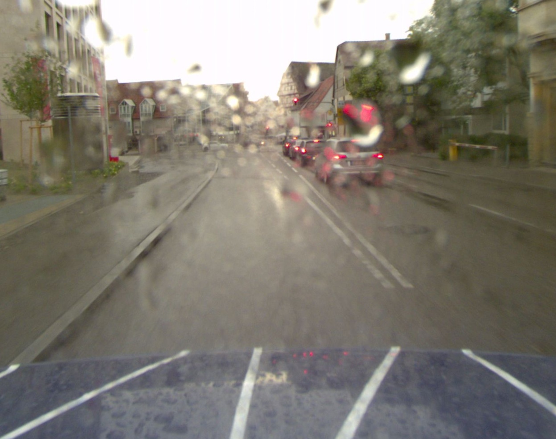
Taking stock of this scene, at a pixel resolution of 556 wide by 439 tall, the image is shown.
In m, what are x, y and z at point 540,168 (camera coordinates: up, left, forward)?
(1.81, -8.72, 13.93)

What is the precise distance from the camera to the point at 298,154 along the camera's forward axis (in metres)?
24.6

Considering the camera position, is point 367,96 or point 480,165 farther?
point 367,96

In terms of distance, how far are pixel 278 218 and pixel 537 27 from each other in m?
10.7

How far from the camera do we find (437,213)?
8.47 m

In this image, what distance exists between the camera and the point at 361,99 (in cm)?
3615

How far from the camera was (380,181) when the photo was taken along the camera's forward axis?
12.5 metres

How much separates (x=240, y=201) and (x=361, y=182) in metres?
4.62

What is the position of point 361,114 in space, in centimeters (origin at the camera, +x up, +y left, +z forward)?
(984, -773, 3714)

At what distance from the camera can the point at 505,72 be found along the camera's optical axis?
23.9m

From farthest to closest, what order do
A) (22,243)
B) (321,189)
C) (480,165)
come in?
(480,165) → (321,189) → (22,243)

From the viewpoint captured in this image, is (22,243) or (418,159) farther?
(418,159)

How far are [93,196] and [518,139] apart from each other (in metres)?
20.9

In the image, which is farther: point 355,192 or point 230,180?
point 230,180

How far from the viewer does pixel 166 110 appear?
70382mm

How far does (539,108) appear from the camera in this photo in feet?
44.2

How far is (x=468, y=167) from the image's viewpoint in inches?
690

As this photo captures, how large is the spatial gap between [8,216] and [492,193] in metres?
11.8

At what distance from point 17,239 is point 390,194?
8.59 meters

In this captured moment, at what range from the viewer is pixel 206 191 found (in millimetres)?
13170

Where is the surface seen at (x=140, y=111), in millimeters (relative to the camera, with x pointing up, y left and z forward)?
(19588, 25273, 70719)

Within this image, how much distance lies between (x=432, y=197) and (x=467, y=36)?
11817 mm

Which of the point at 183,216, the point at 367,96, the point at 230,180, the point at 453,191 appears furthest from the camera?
the point at 367,96
